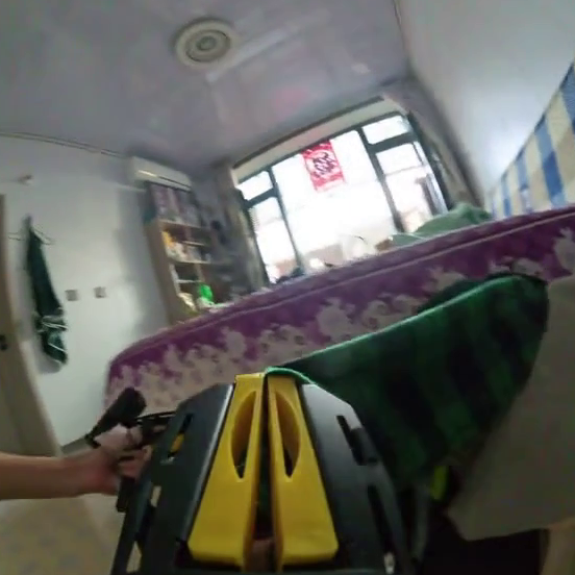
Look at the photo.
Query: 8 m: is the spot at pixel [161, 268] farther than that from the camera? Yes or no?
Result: no
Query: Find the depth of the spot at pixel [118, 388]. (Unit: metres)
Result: Estimated at 1.461 m.
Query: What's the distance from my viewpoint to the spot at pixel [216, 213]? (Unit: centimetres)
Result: 464.2 cm, roughly.
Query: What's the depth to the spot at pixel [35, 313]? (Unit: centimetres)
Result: The spot at pixel [35, 313] sits about 202.5 cm away.
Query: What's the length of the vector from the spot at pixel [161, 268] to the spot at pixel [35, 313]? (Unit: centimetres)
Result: They're about 160.0 cm apart.
